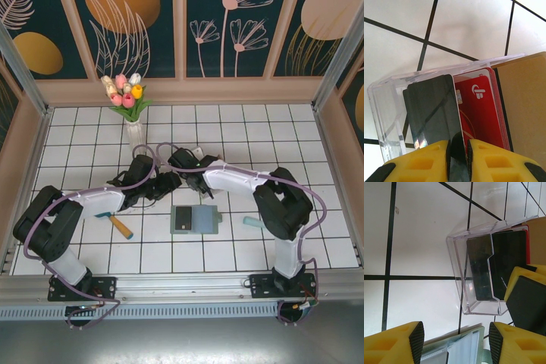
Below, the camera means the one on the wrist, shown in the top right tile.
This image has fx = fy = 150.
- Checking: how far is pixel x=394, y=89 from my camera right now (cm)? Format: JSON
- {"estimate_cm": 13.5}
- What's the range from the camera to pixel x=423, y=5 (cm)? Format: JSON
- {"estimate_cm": 15.0}
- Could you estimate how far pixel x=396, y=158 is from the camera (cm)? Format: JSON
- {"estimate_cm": 6.9}
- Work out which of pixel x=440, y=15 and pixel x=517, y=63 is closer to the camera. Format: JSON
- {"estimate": "pixel x=517, y=63"}
